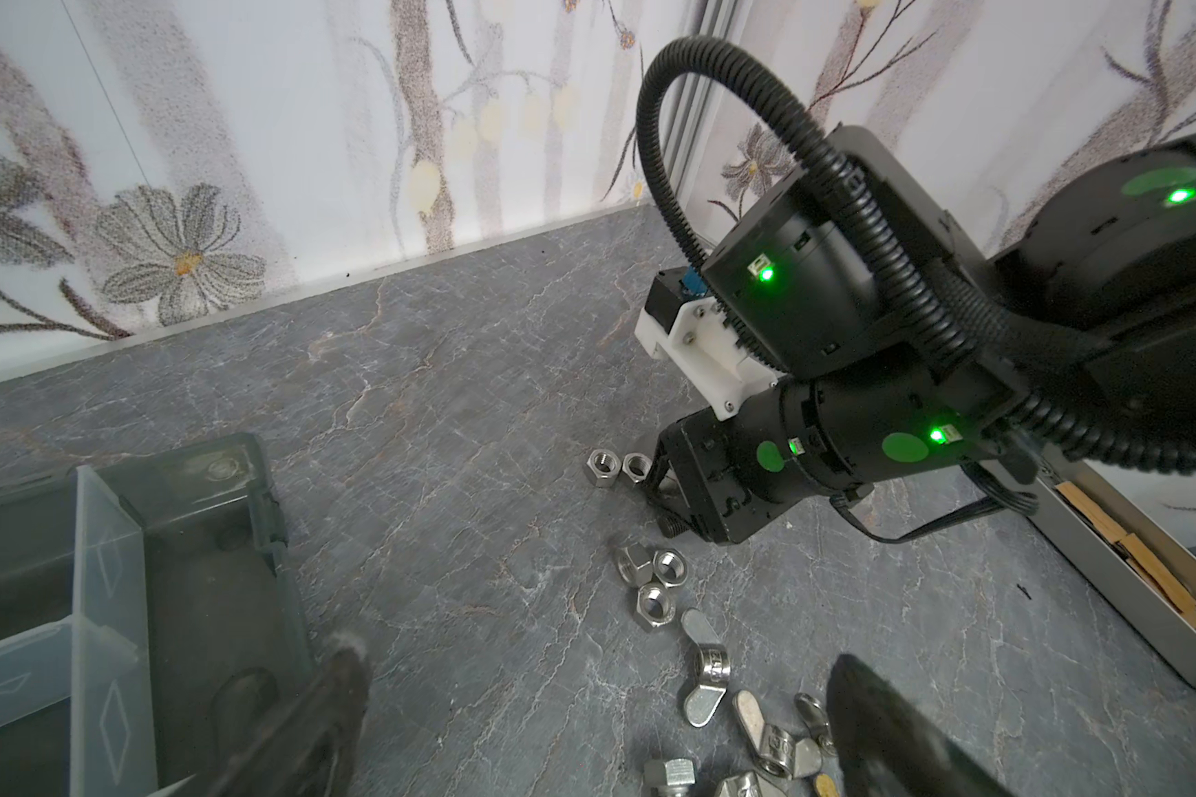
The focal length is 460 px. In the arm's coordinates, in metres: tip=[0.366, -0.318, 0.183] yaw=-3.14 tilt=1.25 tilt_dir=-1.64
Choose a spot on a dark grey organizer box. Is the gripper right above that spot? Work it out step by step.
Dark grey organizer box: at (193, 517)
Spot straight below the gripper: (517, 792)
Offset right in the picture ≈ -0.192 m
Offset up in the picture ≈ 0.107 m
Picture right, in the arm's axes = (cos(yaw), sin(yaw)) = (cos(-3.14), sin(-3.14)) = (-1.000, -0.002)
Picture up, in the arm's axes = (-sin(yaw), cos(yaw)) = (0.002, -1.000)
Move = offset right * picture right + offset up * picture up = -0.192 * (-1.000, -0.002) + 0.107 * (0.002, -1.000) = (0.192, -0.107) m
New position = tip + move = (0.366, -0.318) + (0.192, -0.107) = (0.558, -0.425) m
Distance to move = sqrt(0.192^2 + (-0.107)^2) = 0.220 m
Lined up (within 0.02 m)? 0.220 >= 0.02, so no
